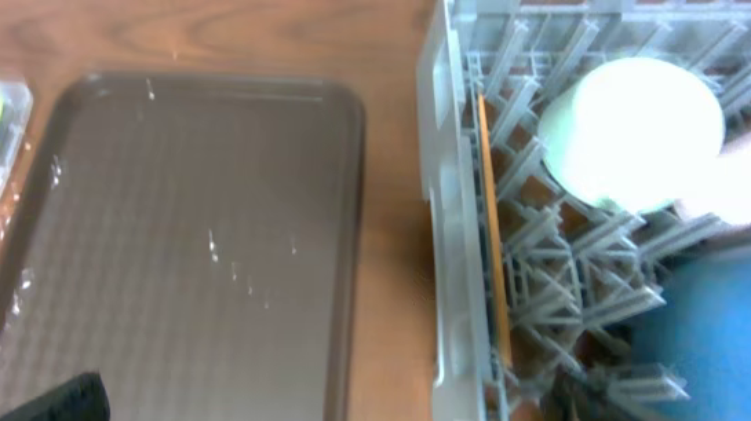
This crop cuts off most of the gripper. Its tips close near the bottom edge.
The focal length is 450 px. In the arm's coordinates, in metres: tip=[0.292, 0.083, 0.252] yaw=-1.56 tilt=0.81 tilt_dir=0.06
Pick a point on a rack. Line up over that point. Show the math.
Rack: at (460, 277)
Going straight down, the gripper lands at: (336, 418)
Gap right in the image ≈ 0.080 m
Gap up in the image ≈ 0.083 m
Image right, in the arm's axes = (cos(yaw), sin(yaw)) = (cos(-1.56), sin(-1.56)) = (0.011, -1.000)
Image up, in the arm's axes = (-sin(yaw), cos(yaw)) = (1.000, 0.011)
Move = gap right × image right + gap up × image up = 0.080 × (0.011, -1.000) + 0.083 × (1.000, 0.011) = (0.084, -0.079) m
Target = tip + move = (0.292, 0.083) + (0.084, -0.079) = (0.376, 0.004) m
Distance to move = √(0.084² + (-0.079)²) = 0.115 m
Lined up already (within 0.02 m)? 0.115 ≥ 0.02, so no
